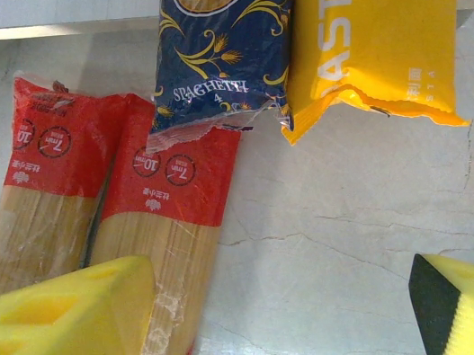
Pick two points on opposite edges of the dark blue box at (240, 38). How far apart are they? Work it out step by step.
Real size ≈ 6.6 cm
Opposite edges: (159, 35), (290, 40)
Apparent size = sqrt((290 - 159)^2 + (40 - 35)^2) = 131 px
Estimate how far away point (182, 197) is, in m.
0.234
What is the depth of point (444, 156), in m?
0.234
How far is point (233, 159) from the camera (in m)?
0.249
